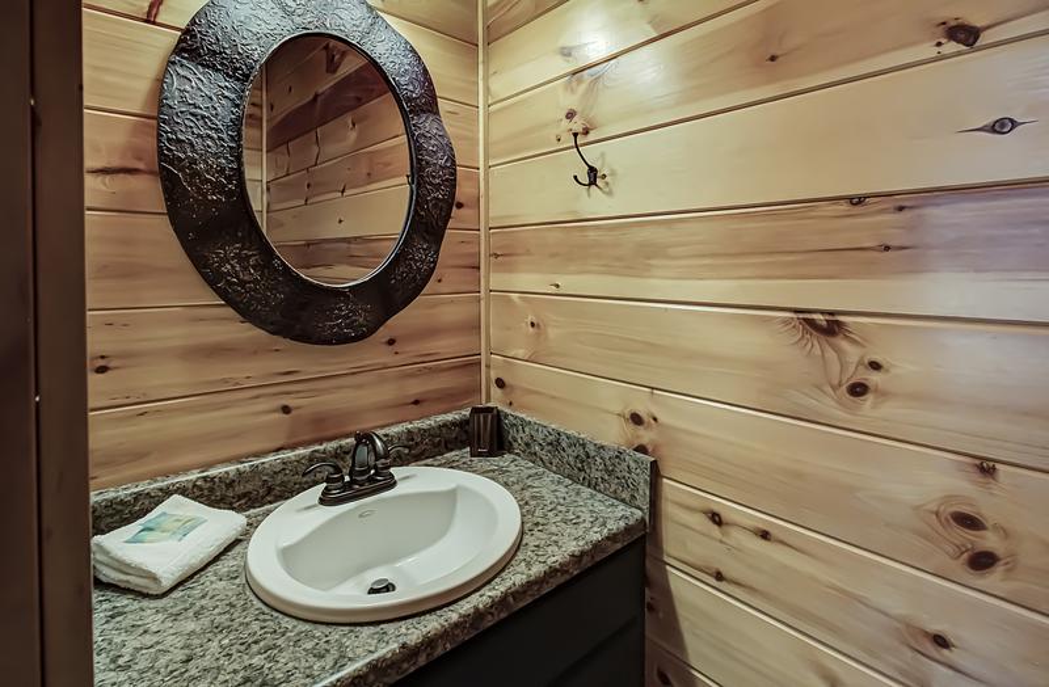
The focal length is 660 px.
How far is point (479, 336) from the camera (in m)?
1.54
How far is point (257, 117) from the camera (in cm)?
115.5
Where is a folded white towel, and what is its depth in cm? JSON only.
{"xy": [164, 546], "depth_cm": 98.2}
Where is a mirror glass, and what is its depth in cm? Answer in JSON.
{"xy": [325, 159], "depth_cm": 126.3}
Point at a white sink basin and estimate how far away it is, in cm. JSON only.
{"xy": [386, 546], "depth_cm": 120.8}
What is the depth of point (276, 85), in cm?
117.4
